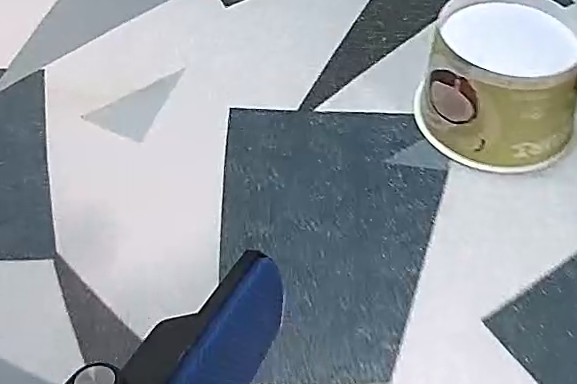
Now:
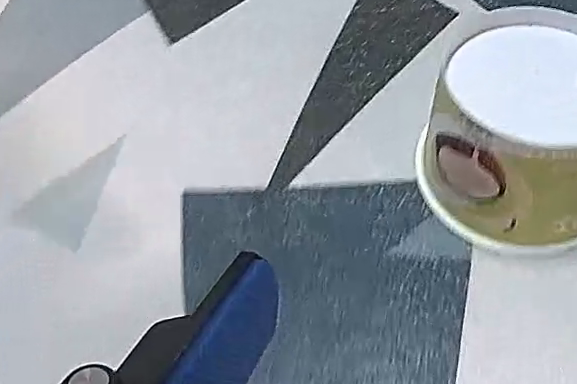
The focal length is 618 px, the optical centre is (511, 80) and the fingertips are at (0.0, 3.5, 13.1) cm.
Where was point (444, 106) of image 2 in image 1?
[438, 49]
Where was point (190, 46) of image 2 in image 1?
[241, 10]
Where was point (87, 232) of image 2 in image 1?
[149, 132]
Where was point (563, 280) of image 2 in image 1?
[520, 193]
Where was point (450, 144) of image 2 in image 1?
[440, 77]
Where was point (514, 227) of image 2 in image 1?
[483, 147]
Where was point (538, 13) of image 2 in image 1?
out of view
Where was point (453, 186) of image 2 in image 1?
[439, 113]
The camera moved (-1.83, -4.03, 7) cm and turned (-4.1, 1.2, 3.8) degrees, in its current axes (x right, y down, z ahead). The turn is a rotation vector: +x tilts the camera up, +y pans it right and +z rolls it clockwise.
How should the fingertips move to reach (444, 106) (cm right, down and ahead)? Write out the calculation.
In image 1: (438, 49)
Lens distortion: small
With the camera's turn undone = (438, 49) rotated by (4.1, -1.2, -3.8) degrees = (421, 10)
Parallax in y = 10 - 106 = -96 px
Pixels from centre = 10 - 80 = -70 px
Depth = (focal length * move down - pixels from centre * move ahead) / parallax = (618 * (-4.03) - (-70) * 7) / (-96) = (-2490.54 - (-490)) / (-96) = -2000.54 / (-96) = 20.8 cm
Right of the camera = (x - centre x) * depth / focal length = (444 - 511) * 20.8 / 618 = -2.3 cm
Down from the camera = (y - centre y) * depth / focal length = (106 - 80) * 20.8 / 618 = 0.9 cm
From the fingertips = (right, down, depth) - fingertips = (-2.3, 0.9, 20.8) - (0.0, 3.5, 13.1) = (-2.3, -2.6, 7.7) cm
Between the fingers? no
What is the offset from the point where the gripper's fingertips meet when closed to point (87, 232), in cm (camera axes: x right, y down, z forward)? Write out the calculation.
In image 1: (149, 132)
Lens distortion: too large to triangulate
Depth by eye: about 19.2 cm
Right of the camera: about -16.4 cm
Down from the camera: about 5.9 cm
From the fingertips = (right, down, depth) - fingertips = (-16.4, 5.9, 19.2) - (0.0, 3.5, 13.1) = (-16.4, 2.4, 6.1) cm
Between the fingers? no
